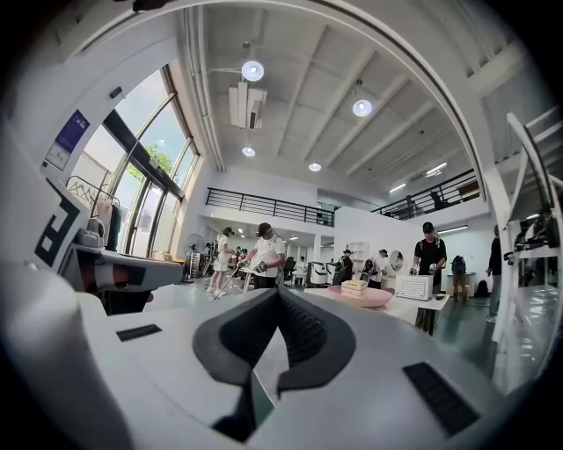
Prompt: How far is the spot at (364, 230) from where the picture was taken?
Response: Approximately 4.23 m

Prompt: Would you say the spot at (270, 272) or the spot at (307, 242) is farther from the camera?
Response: The spot at (307, 242)

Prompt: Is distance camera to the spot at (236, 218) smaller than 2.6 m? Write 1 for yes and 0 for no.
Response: 0

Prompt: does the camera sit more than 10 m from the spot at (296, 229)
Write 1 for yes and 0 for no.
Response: 0

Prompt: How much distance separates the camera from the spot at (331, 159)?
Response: Approximately 5.59 m

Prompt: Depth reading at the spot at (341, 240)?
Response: Approximately 5.07 m

